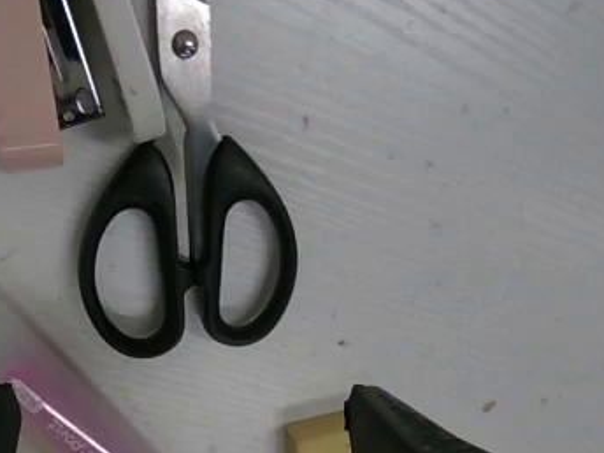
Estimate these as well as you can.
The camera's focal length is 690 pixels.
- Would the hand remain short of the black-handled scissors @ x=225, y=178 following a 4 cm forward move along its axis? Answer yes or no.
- yes
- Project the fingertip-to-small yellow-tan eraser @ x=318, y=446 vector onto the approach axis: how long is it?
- About 3.1 cm.
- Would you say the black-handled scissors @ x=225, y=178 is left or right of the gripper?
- Right, that's it.
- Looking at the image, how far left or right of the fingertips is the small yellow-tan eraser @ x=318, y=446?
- About 4.3 cm to the right.
